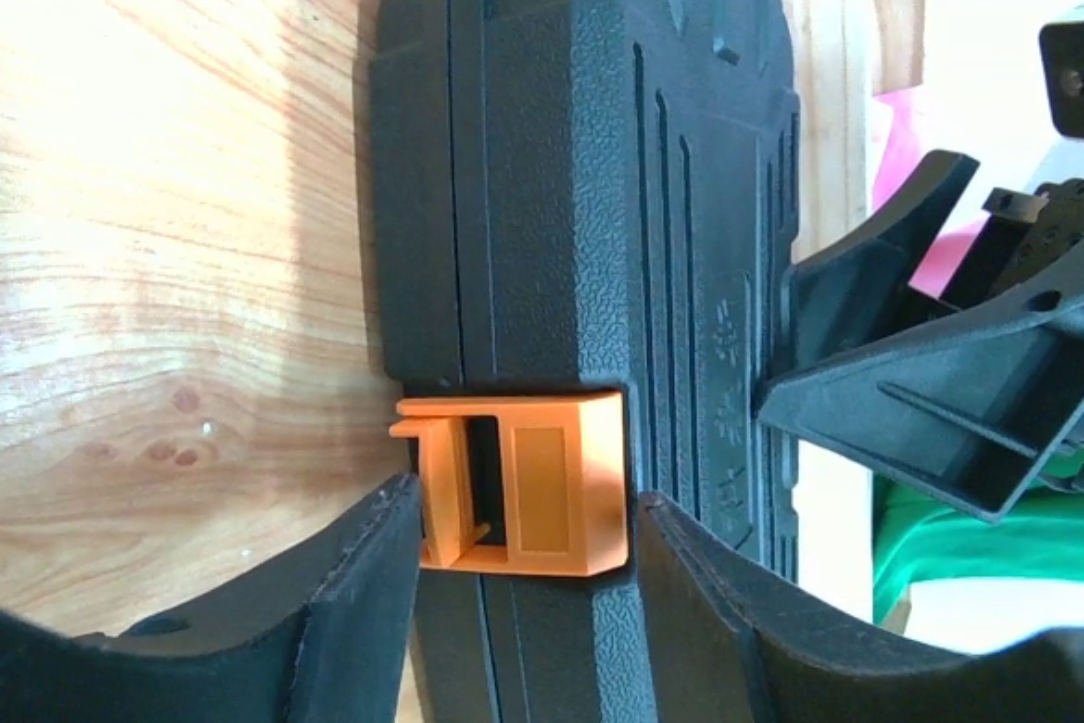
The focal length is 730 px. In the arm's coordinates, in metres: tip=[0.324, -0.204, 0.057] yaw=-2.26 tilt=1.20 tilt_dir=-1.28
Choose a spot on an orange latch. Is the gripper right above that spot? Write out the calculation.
Orange latch: pixel (562, 447)
Spot straight below the gripper: (526, 498)
Gap right in the image ≈ 0.002 m
Gap up in the image ≈ 0.010 m
Image right, in the arm's axes = (cos(yaw), sin(yaw)) = (cos(-2.26), sin(-2.26)) = (-0.636, -0.772)
Image up, in the arm's axes = (-sin(yaw), cos(yaw)) = (0.772, -0.636)
Move = gap right * image right + gap up * image up = 0.002 * (-0.636, -0.772) + 0.010 * (0.772, -0.636) = (0.006, -0.008) m
New position = tip + move = (0.324, -0.204) + (0.006, -0.008) = (0.330, -0.212) m
Length of the move = sqrt(0.006^2 + (-0.008)^2) = 0.010 m
Lined up (within 0.02 m)? 0.010 < 0.02, so yes
